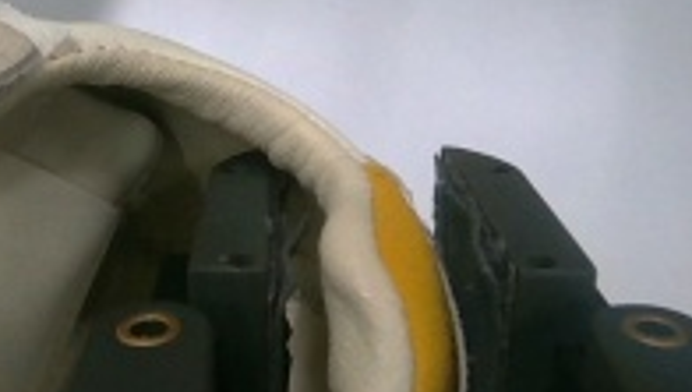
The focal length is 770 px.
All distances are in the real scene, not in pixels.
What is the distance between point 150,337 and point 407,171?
135 millimetres

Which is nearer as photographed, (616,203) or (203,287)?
(203,287)

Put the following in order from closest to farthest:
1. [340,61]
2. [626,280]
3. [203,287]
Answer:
1. [203,287]
2. [626,280]
3. [340,61]

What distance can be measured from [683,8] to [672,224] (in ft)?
0.227

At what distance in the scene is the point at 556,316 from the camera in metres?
0.079

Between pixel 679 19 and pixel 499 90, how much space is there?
0.060 meters

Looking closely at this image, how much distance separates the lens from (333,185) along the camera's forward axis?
9.1 cm

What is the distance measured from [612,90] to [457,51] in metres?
0.044

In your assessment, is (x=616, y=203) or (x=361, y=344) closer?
(x=361, y=344)

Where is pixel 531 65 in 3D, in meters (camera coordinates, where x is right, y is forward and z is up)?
(0.052, 0.219, 0.036)

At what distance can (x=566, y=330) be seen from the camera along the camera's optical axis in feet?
0.260

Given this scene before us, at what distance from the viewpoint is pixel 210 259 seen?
80 mm

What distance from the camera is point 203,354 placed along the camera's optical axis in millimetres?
70

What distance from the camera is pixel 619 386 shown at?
2.62 inches

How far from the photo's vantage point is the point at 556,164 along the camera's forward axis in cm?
20.7

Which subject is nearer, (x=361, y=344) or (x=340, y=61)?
(x=361, y=344)

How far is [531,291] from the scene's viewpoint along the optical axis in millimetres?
78

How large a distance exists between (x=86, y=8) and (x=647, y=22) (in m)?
0.163

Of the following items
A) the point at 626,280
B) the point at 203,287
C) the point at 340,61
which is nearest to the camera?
the point at 203,287

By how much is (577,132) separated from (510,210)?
0.129 meters

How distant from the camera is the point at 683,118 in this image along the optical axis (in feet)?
0.704

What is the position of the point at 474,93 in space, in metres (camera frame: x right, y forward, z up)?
(0.035, 0.215, 0.028)

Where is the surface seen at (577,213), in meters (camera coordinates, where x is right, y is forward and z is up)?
(0.059, 0.201, -0.005)
